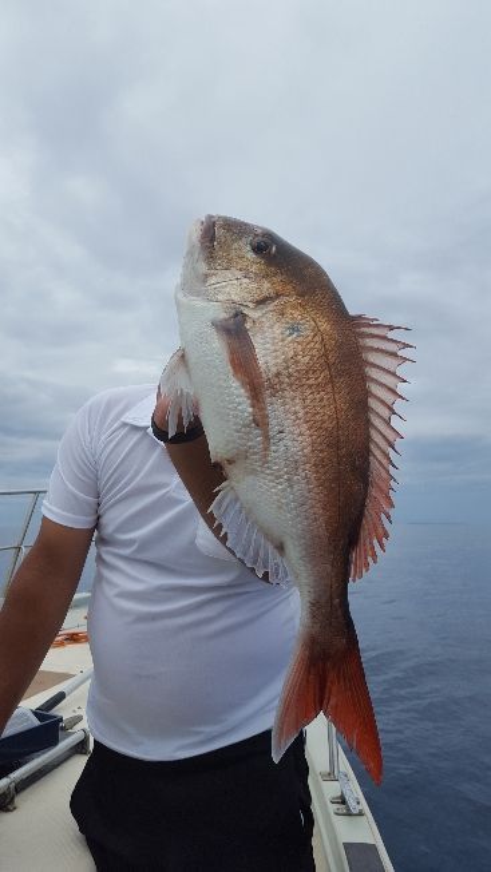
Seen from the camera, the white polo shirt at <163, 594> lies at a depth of 132.0 centimeters.
